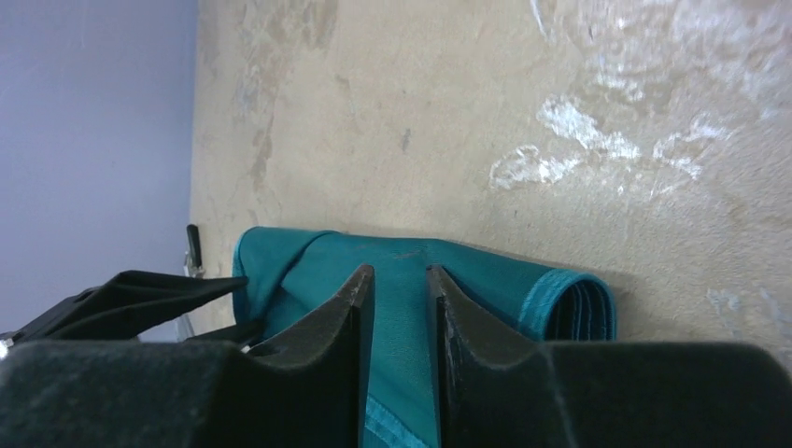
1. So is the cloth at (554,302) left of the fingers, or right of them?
The cloth? right.
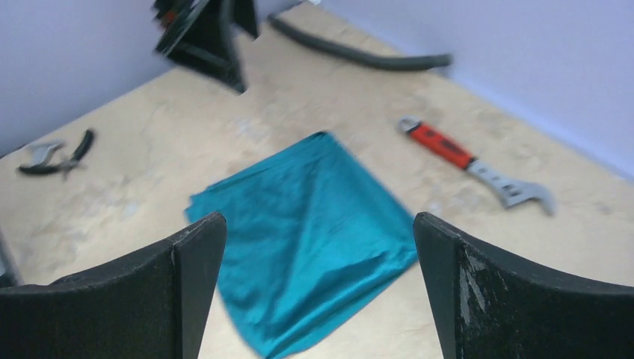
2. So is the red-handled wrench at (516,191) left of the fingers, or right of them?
The red-handled wrench? right.
